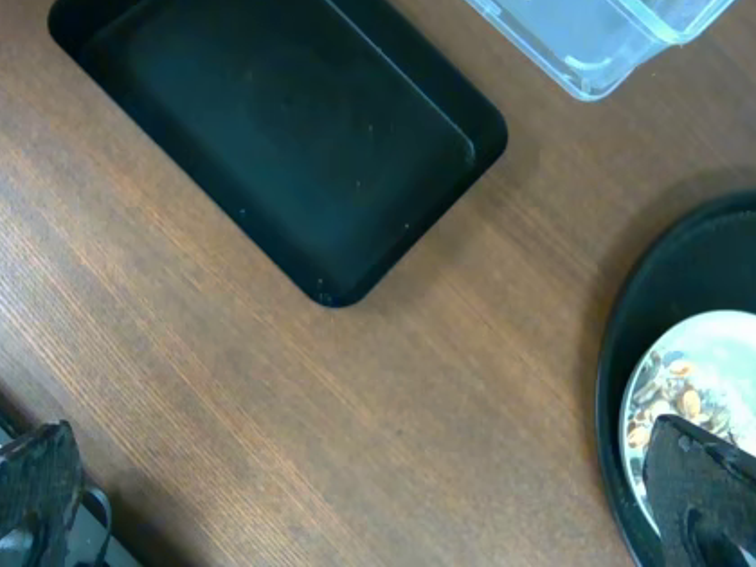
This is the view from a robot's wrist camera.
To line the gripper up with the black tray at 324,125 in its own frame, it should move 3.2 cm to the left and 3.9 cm down.
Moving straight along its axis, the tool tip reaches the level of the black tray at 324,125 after 35.0 cm.
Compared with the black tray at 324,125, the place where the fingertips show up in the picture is lower.
